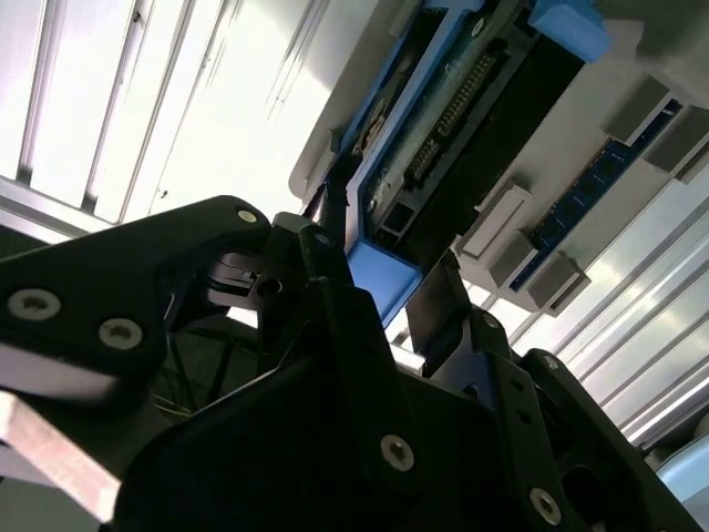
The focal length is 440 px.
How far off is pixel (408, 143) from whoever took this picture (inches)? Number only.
5.0
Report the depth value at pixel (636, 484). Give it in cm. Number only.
8.4
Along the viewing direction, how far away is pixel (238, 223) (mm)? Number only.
101
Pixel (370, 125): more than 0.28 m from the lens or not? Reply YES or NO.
NO
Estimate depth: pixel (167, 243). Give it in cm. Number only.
8.4
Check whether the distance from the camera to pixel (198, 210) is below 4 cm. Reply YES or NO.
NO
